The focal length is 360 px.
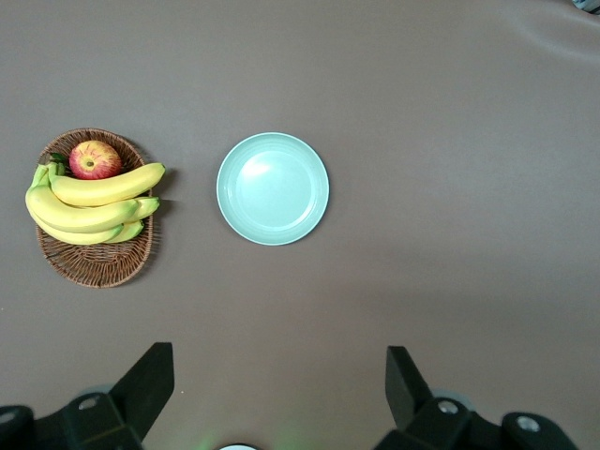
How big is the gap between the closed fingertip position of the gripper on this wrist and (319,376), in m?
0.599

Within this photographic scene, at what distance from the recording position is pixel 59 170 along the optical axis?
599 mm

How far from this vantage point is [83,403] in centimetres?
10.4

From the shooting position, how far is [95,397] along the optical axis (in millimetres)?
108

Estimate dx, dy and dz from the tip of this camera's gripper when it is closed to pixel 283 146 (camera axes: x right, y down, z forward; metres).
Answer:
(-0.025, -0.210, 0.488)

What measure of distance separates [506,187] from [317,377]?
1.691ft

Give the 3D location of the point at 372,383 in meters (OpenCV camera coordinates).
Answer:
(0.138, 0.308, 0.720)

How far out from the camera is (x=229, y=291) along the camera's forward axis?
2.271ft

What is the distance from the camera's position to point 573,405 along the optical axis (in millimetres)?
734

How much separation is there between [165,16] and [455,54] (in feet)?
1.703

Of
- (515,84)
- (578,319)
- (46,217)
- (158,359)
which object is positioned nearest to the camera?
(158,359)

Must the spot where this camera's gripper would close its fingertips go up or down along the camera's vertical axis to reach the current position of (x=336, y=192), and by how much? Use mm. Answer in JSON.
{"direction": "up", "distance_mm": 130}

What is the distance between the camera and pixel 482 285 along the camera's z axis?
2.296ft

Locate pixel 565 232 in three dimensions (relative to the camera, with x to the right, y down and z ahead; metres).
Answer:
(0.504, 0.006, 0.691)

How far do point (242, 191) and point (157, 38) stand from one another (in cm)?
30.6

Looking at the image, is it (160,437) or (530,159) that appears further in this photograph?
(160,437)

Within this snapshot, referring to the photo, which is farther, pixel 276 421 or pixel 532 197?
pixel 276 421

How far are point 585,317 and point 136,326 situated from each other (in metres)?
0.881

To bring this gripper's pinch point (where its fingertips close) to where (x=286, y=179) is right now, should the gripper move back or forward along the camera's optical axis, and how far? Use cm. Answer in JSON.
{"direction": "forward", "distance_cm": 49.9}

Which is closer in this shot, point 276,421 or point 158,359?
point 158,359

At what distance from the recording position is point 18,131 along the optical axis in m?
0.651

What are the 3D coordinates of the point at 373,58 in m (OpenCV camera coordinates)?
(0.126, -0.305, 0.646)

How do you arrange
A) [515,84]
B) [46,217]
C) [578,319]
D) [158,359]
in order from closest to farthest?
[158,359] → [46,217] → [515,84] → [578,319]

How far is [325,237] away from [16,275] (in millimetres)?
591

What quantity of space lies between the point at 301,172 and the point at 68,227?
38.9cm

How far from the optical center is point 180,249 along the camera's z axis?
682 millimetres

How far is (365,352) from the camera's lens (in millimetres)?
712
